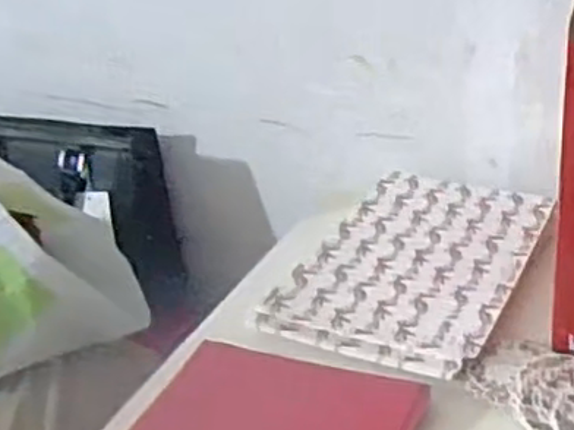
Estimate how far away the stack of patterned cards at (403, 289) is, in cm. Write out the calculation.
Edges: (266, 293), (484, 350)
Real size ≈ 19.1 cm
Size in pixels = √((484 - 266)² + (350 - 293)²) = 225 px
Focal length ≈ 900 px
Depth = focal length · real size / size in pixels = 900 · 19.1 / 225 = 76.4 cm
